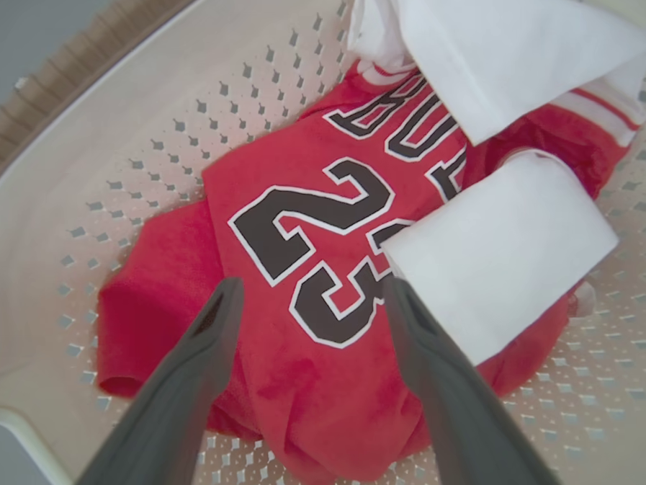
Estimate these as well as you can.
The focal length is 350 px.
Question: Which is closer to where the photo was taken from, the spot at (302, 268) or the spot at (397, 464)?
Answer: the spot at (302, 268)

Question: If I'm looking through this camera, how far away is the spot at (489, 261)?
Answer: 6.4 inches

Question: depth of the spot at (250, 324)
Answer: 6.5 inches

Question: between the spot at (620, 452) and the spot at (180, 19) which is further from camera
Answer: the spot at (620, 452)

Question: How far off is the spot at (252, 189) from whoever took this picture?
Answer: 7.0 inches

